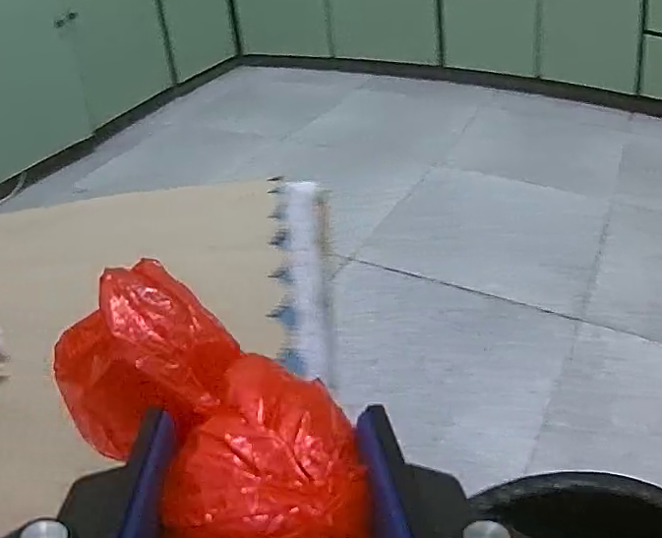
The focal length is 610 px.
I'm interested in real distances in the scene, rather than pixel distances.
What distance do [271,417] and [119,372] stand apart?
35 mm

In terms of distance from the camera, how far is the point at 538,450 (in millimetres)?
825

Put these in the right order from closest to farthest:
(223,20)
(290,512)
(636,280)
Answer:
(290,512)
(636,280)
(223,20)

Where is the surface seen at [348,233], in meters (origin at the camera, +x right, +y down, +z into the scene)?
(0.040, -0.079, 1.341)

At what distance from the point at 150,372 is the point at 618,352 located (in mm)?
1010

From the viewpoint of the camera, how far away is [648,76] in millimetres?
1705

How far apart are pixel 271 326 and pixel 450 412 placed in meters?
0.649

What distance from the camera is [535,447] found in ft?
2.730

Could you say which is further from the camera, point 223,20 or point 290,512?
point 223,20

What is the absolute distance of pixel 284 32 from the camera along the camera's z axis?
2.331 meters

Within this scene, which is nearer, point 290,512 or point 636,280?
point 290,512

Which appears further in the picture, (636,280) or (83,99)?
(83,99)

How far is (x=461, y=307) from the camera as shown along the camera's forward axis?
1106 millimetres

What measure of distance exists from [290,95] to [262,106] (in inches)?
5.23

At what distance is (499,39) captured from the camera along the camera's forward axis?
1.918 metres

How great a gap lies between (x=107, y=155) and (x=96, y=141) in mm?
169

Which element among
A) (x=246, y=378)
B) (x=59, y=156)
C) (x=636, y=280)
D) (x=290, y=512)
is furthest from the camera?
(x=59, y=156)

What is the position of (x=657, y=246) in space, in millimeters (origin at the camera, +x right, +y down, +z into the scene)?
(726, -52, 1197)

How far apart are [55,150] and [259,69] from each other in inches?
39.07

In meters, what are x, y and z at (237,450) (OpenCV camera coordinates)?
(-0.016, 0.032, 0.103)

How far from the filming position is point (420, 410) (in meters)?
0.914

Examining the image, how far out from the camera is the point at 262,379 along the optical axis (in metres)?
0.120

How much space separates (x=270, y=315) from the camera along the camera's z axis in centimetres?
32.9
